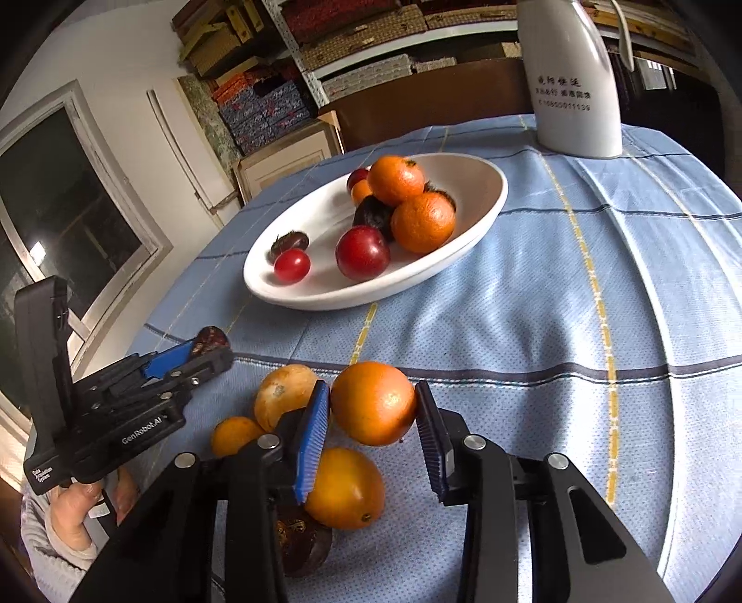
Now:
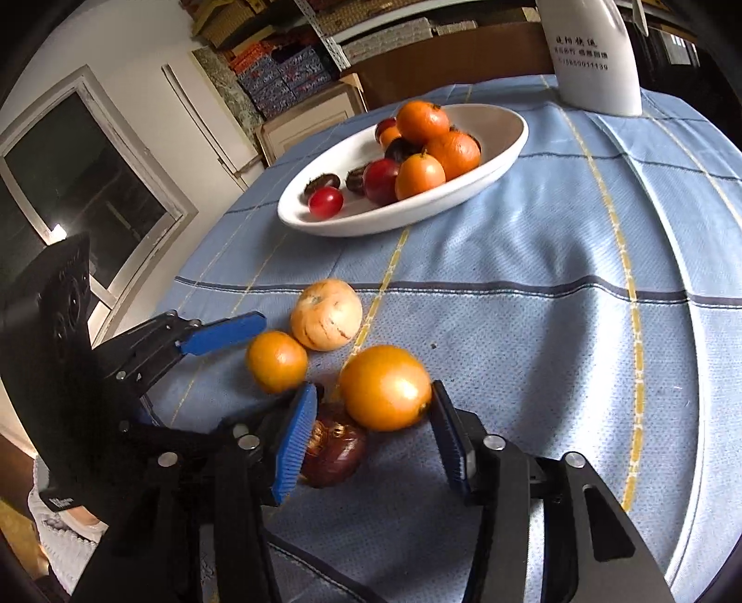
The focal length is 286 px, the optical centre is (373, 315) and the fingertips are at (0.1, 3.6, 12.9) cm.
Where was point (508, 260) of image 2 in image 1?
[482, 344]
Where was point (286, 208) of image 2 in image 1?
[252, 270]
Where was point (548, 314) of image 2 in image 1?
[522, 406]
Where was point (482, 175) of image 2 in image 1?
[458, 248]
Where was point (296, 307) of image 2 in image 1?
[259, 394]
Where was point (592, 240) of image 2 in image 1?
[572, 316]
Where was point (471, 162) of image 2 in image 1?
[445, 229]
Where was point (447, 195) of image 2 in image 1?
[419, 272]
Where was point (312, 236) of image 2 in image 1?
[277, 306]
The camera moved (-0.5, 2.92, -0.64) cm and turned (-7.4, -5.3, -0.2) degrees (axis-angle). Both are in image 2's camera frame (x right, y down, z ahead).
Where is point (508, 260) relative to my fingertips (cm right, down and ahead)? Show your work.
Same point in image 1: (482, 344)
Lens distortion: too large to triangulate
Depth by eye ≈ 15.3 cm
Right of the camera ≈ 8.0 cm
Down from the camera ≈ -3.2 cm
From the fingertips = (right, down, depth) − fingertips = (8.0, -3.2, 15.3) − (0.1, 3.6, 12.9) = (7.9, -6.8, 2.4) cm
If I closed now, would that point be between the fingertips? no
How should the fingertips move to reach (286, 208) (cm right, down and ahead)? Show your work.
Same point in image 1: (252, 270)
Lens distortion: too large to triangulate
Depth by eye ≈ 26.0 cm
Right of the camera ≈ -8.6 cm
Down from the camera ≈ -10.7 cm
From the fingertips = (right, down, depth) − fingertips = (-8.6, -10.7, 26.0) − (0.1, 3.6, 12.9) = (-8.7, -14.3, 13.1) cm
If I closed now, would that point be between the fingertips? no
